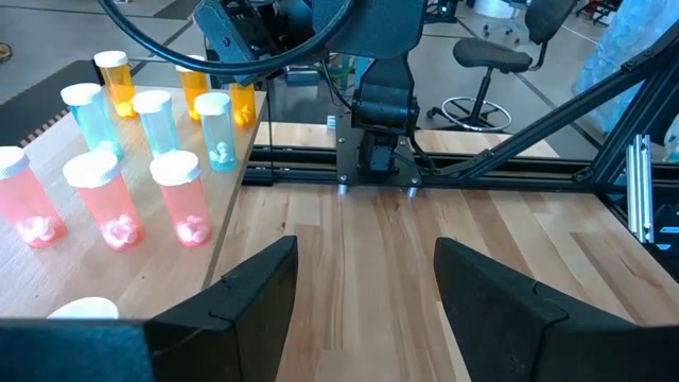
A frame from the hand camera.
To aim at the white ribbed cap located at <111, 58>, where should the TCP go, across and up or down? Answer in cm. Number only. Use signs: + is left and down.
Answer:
[+23.6, -6.6]
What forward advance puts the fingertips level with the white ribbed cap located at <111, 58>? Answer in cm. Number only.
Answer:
26.1
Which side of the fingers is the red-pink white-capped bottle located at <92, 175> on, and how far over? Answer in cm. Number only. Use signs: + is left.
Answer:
+15.2
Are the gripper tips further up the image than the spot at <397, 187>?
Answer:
no
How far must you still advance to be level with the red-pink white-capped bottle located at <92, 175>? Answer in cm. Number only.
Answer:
8.9
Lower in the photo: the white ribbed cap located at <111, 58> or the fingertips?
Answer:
the fingertips
